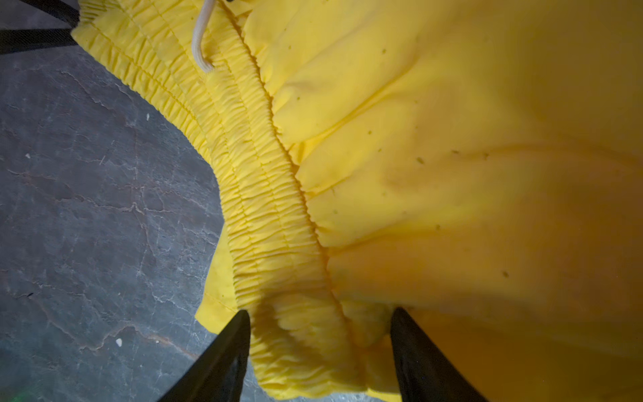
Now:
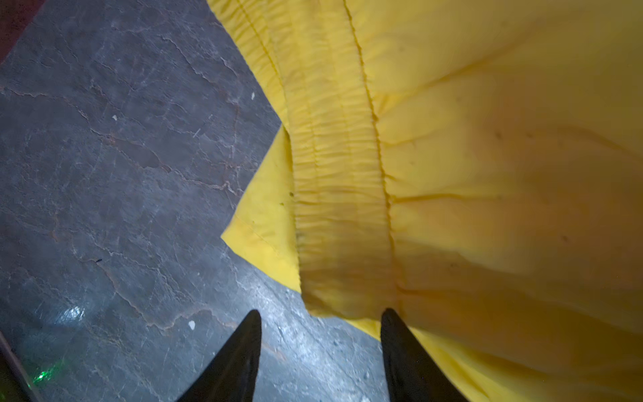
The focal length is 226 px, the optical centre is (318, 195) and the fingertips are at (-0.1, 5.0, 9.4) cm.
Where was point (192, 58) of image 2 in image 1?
[90, 88]
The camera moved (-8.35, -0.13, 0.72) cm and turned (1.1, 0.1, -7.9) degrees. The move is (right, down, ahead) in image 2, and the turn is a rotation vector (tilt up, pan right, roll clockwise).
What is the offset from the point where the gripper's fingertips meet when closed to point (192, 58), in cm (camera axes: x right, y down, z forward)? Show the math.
Match in image 1: (90, 88)
Lens distortion: small
Corrected for the turn = (90, 88) rotated by (-1.1, -0.1, 7.9) degrees = (108, 63)
Shift in x = 108 - 192 = -84 px
Pixels from centre = 108 - 318 = -210 px
Depth = (focal length · move right - pixels from centre · move ahead) / shift = (226 · (-8.35) - (-210) · 0.72) / (-84) = (-1887.1 - (-151.2)) / (-84) = -1735.9 / (-84) = 20.7 cm
Right of the camera ≈ -11.6 cm
Down from the camera ≈ -11.8 cm
From the fingertips = (right, down, depth) - fingertips = (-11.6, -11.8, 20.7) - (-0.1, 5.0, 9.4) = (-11.5, -16.8, 11.3) cm
Is that point where the fingertips would close? no
